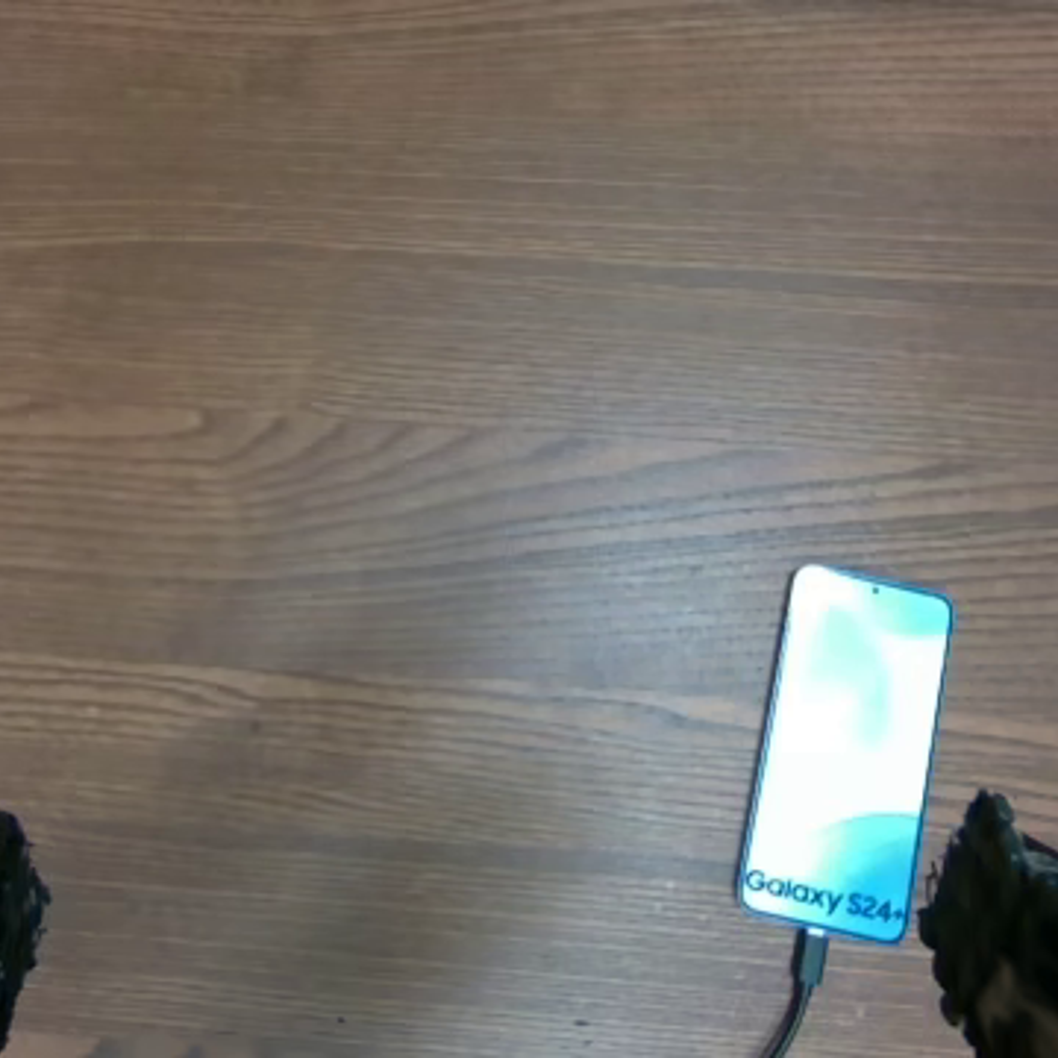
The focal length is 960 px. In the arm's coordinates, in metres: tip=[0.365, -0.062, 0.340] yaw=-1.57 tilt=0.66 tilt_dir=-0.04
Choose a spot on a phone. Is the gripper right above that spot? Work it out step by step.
Phone: pixel (841, 774)
Going straight down, the gripper lands at: (471, 760)
Error right in the image: about 0.167 m
Error up in the image: about -0.004 m
Image right, in the arm's axes = (cos(yaw), sin(yaw)) = (cos(-1.57), sin(-1.57)) = (0.001, -1.000)
Image up, in the arm's axes = (-sin(yaw), cos(yaw)) = (1.000, 0.001)
Move = error right * image right + error up * image up = 0.167 * (0.001, -1.000) + (-0.004) * (1.000, 0.001) = (-0.004, -0.167) m
Target = tip + move = (0.365, -0.062) + (-0.004, -0.167) = (0.361, -0.229) m
Distance to move = sqrt((-0.004)^2 + (-0.167)^2) = 0.167 m
Lined up (within 0.02 m)? 0.167 >= 0.02, so no
